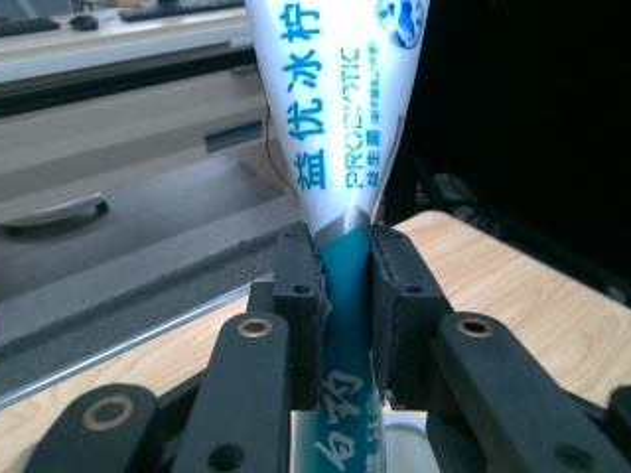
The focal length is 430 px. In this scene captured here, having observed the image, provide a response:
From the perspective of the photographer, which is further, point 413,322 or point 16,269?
point 16,269

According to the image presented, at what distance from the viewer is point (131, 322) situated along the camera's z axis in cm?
129.7

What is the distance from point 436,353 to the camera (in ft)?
0.242

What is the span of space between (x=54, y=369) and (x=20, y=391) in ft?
0.298

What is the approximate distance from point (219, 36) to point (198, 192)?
0.892 metres

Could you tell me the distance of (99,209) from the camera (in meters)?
1.838

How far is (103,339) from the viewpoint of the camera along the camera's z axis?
4.071 ft

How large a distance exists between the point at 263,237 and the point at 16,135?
2.798 ft

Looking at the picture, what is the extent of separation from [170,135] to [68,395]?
3.628ft

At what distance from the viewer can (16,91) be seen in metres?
0.779

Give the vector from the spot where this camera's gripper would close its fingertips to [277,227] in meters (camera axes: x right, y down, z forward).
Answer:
(-0.159, -0.043, 1.589)

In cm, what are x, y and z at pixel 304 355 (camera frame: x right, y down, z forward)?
(-0.2, 2.2, 7.9)

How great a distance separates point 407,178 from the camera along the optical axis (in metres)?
1.452

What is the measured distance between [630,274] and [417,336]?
134.1 centimetres

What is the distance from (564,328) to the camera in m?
0.410

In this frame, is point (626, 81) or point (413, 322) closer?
point (413, 322)

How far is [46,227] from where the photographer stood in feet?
5.751

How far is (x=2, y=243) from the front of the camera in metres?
1.664

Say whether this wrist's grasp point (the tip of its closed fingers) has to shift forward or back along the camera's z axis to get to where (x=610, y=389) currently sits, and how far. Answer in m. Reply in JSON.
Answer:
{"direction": "forward", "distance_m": 0.241}

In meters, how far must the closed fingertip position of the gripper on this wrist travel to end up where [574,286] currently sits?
0.435

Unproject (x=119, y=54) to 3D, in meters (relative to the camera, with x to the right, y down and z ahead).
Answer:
(-0.509, -0.473, 1.081)

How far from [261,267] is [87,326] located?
1.908 ft

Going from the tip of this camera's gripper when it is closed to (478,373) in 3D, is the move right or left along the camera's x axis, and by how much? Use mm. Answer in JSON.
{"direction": "right", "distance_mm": 18}

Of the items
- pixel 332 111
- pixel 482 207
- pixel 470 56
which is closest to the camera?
pixel 332 111

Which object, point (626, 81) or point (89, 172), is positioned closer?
point (626, 81)

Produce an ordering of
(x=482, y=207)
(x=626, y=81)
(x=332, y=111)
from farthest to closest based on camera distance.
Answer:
(x=482, y=207)
(x=626, y=81)
(x=332, y=111)

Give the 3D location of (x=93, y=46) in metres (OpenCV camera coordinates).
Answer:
(-0.567, -0.487, 1.062)
